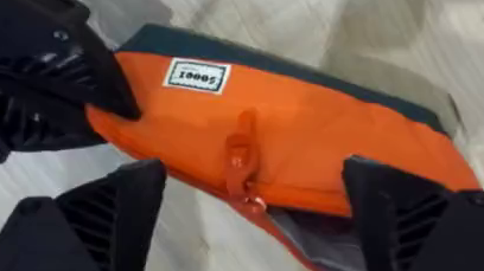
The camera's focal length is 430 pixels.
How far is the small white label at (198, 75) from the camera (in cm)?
26.2
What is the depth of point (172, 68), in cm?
25.8
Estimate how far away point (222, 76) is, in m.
0.253
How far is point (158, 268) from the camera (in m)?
0.371
